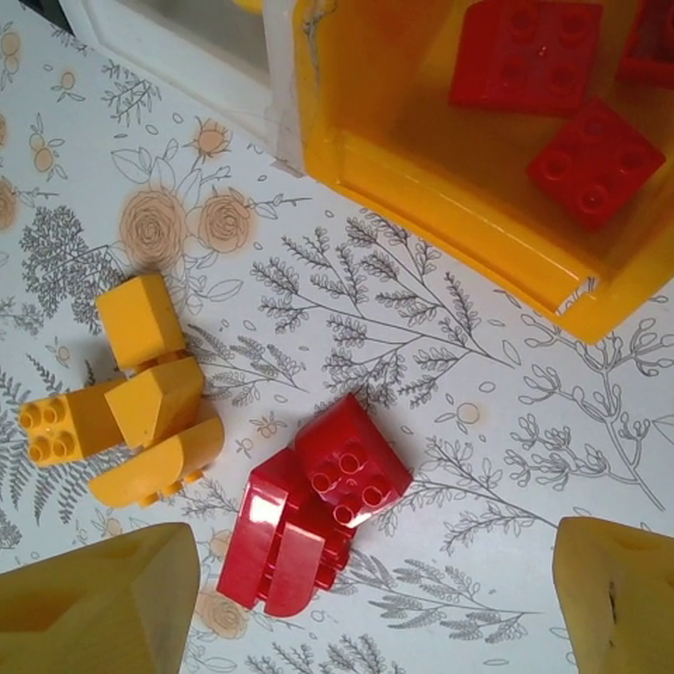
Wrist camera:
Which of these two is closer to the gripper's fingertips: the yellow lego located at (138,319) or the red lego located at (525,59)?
The red lego

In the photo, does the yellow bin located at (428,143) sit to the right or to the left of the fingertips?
Right

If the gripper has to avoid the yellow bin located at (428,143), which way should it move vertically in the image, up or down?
Down

